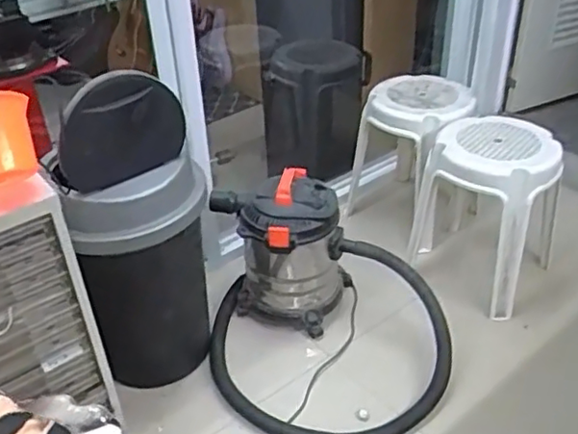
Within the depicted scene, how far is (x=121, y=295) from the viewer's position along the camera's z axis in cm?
141.2

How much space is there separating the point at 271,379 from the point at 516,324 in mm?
703

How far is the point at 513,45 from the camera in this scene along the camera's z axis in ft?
7.762

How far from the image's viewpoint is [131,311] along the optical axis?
1.465 m

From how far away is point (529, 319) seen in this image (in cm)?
176.0

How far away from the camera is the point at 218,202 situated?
5.584 feet

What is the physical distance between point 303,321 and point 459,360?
45.4 centimetres

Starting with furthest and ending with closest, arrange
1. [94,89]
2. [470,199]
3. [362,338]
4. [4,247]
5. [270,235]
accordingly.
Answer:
[470,199]
[362,338]
[270,235]
[94,89]
[4,247]

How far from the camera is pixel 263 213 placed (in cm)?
163.1

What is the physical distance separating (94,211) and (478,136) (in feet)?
3.272

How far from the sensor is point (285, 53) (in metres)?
2.209

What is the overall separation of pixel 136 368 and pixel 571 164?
5.420 feet

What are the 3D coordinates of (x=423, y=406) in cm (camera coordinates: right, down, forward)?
(32.1, 45.2, 149.7)

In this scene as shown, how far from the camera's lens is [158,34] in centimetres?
158.9

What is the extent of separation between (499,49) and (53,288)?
1.887 metres

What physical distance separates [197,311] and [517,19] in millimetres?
1552

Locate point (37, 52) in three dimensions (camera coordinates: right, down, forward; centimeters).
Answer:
(-71.7, -46.8, 177.8)

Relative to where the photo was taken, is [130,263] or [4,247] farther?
[130,263]

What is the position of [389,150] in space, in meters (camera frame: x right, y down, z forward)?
(0.370, -0.245, 2.330)

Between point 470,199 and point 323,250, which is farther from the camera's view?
point 470,199

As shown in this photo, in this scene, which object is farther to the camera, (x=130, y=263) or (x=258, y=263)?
(x=258, y=263)

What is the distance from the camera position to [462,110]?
1.883m

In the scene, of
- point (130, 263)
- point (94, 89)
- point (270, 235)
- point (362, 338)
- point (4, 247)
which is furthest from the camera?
point (362, 338)
